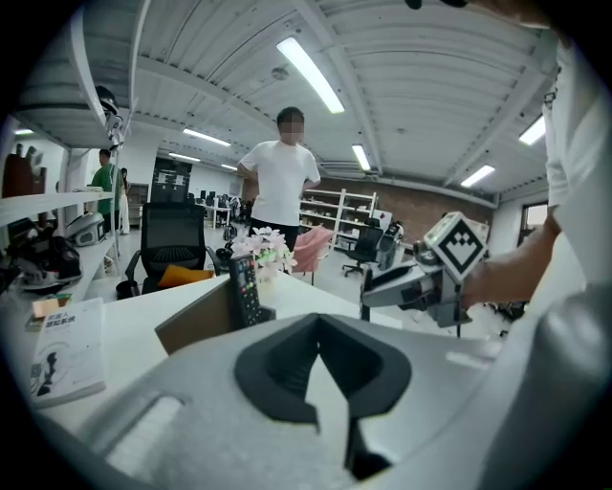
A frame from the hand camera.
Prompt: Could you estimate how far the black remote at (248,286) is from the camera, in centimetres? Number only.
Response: 19.1

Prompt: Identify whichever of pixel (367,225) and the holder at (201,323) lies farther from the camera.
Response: pixel (367,225)

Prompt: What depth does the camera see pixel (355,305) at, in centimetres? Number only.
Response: 46.1

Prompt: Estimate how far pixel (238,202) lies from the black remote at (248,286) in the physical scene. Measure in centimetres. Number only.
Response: 522.9

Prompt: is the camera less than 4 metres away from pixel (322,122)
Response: yes

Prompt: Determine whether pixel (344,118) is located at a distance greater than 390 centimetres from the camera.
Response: no

